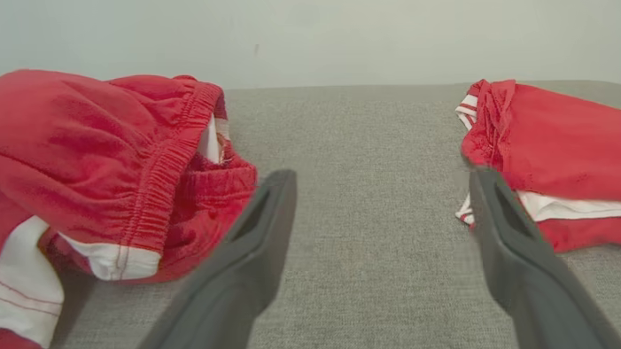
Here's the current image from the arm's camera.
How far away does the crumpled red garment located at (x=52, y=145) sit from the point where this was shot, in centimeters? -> 21.2 cm.
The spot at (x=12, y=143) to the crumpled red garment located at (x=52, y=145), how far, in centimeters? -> Straight line: 1.4 cm.
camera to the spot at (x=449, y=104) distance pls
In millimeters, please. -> 397 mm or so.
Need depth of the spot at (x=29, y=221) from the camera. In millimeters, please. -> Maybe 208 mm.
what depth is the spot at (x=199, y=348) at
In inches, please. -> Maybe 2.8 in.
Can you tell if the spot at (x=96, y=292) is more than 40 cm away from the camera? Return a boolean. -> false
